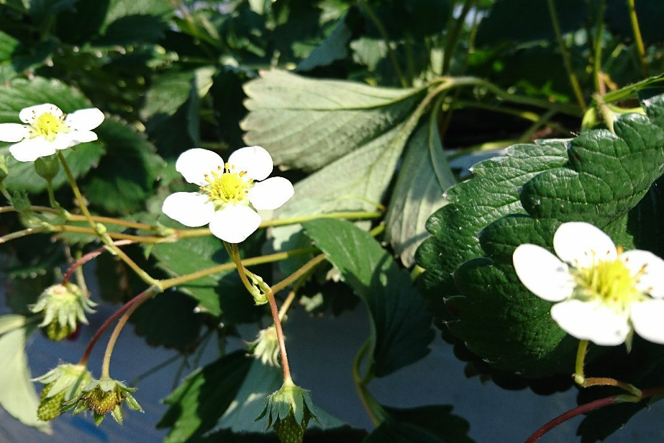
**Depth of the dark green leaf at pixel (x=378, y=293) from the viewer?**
233 mm

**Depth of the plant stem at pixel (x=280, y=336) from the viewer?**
195 mm

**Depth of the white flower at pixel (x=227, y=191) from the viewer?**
194 mm

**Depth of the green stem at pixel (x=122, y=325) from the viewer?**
207 mm

